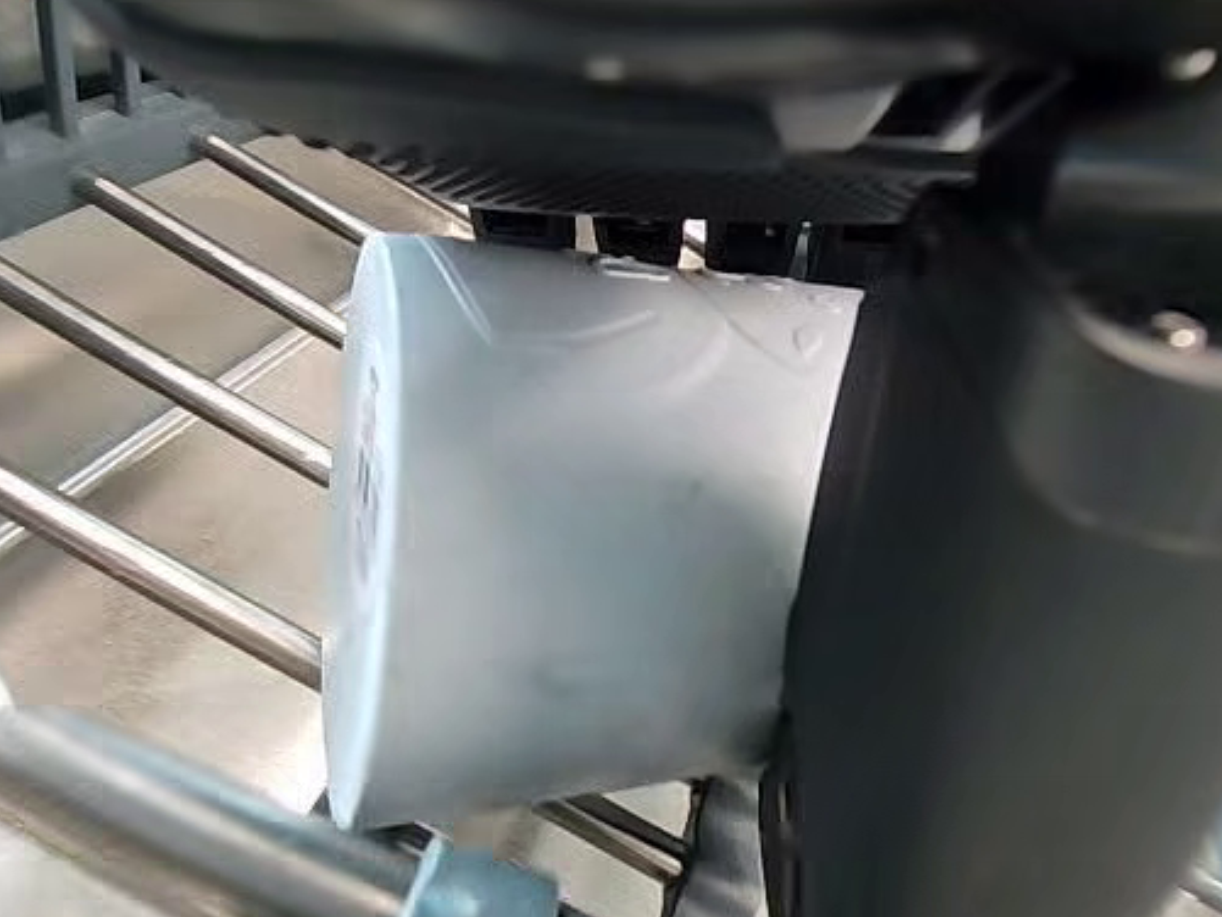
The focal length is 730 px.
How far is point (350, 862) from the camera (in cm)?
8.0
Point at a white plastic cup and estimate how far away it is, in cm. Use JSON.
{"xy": [579, 549], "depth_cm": 7.7}
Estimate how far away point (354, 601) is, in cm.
8.4
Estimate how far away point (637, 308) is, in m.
0.086
